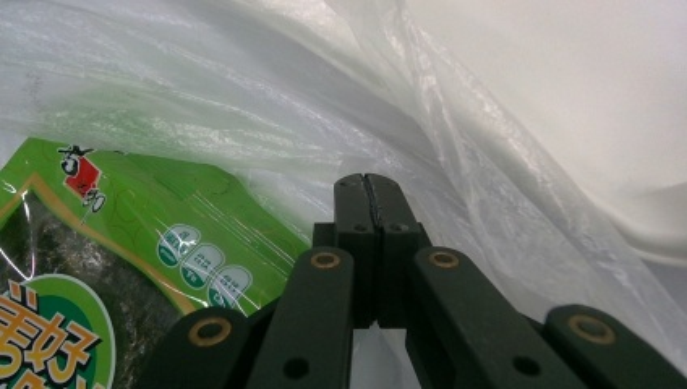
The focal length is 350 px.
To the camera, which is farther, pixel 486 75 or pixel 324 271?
pixel 486 75

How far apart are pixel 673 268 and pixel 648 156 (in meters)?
0.032

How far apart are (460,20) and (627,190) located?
77mm

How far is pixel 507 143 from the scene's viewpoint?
0.318 feet

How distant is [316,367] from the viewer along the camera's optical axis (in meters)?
0.048

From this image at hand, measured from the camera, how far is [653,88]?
4.22 inches

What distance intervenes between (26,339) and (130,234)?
0.044 metres

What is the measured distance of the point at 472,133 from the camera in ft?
0.327

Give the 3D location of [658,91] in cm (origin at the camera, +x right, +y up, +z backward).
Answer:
(9.6, 3.1, -10.7)

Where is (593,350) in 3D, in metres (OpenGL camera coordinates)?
(0.038, -0.024, -0.053)

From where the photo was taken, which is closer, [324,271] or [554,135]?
[324,271]

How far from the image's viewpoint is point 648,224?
0.322ft

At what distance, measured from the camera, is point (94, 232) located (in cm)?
10.6

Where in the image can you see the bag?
[243, 98]

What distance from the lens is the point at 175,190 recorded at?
0.108 metres

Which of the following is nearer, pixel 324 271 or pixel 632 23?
pixel 324 271

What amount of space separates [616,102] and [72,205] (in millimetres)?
172

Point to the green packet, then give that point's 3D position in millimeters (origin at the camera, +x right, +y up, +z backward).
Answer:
[98, 243], at (-74, -15, -105)

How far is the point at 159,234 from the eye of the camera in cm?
10.0
